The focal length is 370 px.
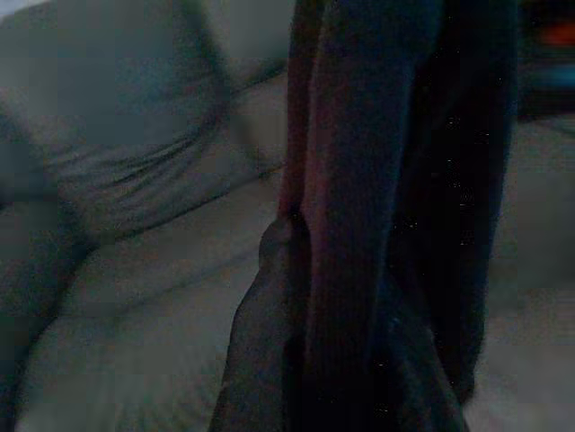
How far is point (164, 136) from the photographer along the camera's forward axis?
2.876ft

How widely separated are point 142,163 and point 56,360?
454mm

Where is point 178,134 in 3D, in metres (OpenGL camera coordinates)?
(-0.272, 0.200, -0.885)

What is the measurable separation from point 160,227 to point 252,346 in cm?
85.6

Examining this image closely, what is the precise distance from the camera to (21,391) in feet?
1.89

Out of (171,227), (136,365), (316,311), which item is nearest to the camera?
(316,311)

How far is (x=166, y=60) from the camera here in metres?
0.87

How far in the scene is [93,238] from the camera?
0.88 metres

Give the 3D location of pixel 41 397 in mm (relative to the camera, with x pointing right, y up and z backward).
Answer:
(-383, -277, -560)

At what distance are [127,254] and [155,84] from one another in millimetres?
406

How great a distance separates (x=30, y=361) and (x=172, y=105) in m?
0.60

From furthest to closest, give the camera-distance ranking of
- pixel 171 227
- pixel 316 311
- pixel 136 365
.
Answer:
pixel 171 227 > pixel 136 365 > pixel 316 311

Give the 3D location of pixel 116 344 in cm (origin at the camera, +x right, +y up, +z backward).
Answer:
(-28.5, -20.7, -59.4)

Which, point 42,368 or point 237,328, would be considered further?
point 42,368

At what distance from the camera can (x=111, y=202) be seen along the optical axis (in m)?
0.86

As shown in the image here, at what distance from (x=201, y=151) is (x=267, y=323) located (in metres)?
0.89

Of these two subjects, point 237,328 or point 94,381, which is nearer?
point 237,328

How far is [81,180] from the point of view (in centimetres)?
87.9

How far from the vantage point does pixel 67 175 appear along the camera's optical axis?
2.903ft

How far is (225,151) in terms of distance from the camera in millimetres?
923

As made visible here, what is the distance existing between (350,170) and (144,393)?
23.45 inches

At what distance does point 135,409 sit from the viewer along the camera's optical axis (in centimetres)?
53.6

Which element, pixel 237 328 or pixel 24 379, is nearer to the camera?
pixel 237 328
